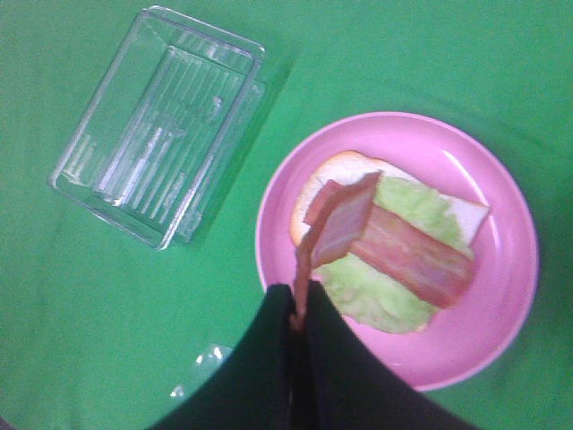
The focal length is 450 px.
point (x=98, y=246) depth value ... 43.4 centimetres
point (x=58, y=96) depth from viewpoint ... 47.7 centimetres
point (x=284, y=180) depth from viewpoint ... 37.8 centimetres
d(point (x=98, y=246), point (x=58, y=96)) ... 17.1 centimetres
depth order point (x=108, y=30) vs point (x=489, y=127) - farther ... point (x=108, y=30)
point (x=284, y=180) ↔ point (x=489, y=127) distance ... 17.4 centimetres
distance camera to point (x=568, y=162) ... 35.2 centimetres
